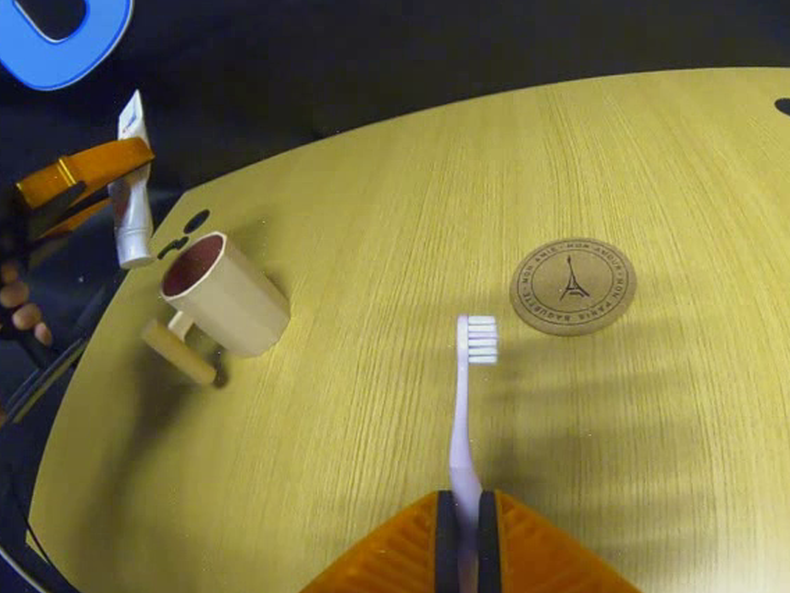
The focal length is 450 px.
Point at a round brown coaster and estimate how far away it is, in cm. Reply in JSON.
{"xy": [573, 284], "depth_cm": 32.4}
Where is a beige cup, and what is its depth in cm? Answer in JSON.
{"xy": [220, 291], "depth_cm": 32.7}
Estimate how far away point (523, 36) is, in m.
0.43
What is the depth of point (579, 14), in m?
0.39
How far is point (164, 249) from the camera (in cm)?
58.0
